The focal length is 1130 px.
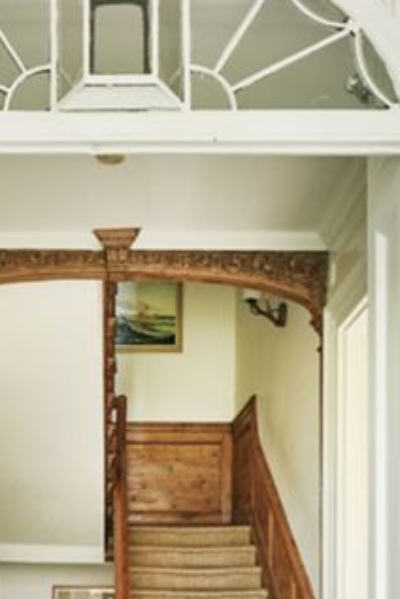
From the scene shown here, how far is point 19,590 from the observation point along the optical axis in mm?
8807

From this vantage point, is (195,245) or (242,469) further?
(242,469)

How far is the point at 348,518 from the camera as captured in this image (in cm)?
514

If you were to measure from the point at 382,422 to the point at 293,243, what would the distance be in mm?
2548

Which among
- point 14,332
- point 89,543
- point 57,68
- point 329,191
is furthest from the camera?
point 89,543

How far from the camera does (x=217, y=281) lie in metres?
5.60

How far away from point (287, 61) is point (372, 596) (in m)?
1.41

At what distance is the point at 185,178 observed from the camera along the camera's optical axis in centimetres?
472

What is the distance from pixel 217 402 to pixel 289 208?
4.65m

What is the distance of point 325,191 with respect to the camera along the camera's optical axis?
486cm

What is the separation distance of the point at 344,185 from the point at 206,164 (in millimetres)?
577

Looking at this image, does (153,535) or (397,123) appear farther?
(153,535)

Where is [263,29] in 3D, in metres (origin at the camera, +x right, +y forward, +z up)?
(0.15, 2.88, 0.66)

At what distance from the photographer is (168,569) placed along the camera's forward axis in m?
7.48

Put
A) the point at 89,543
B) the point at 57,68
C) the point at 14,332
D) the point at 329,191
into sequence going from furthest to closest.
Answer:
1. the point at 89,543
2. the point at 14,332
3. the point at 329,191
4. the point at 57,68

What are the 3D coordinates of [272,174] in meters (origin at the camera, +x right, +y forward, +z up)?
(0.29, 4.64, 0.50)

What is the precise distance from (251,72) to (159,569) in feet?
17.0

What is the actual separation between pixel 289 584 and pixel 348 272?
2.31m

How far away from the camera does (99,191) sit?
488cm

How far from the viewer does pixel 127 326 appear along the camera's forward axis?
9.68 metres

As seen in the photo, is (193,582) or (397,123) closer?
(397,123)

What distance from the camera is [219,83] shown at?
9.33ft

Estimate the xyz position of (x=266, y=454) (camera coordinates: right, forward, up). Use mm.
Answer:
(474, 7939, -1097)
